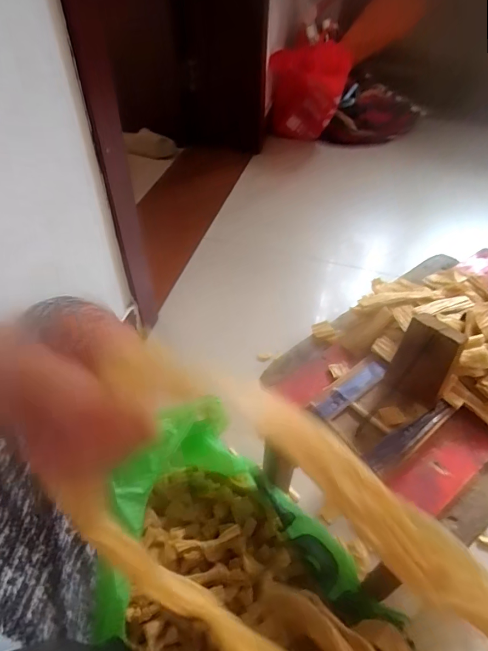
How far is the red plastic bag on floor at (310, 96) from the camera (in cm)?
164.8
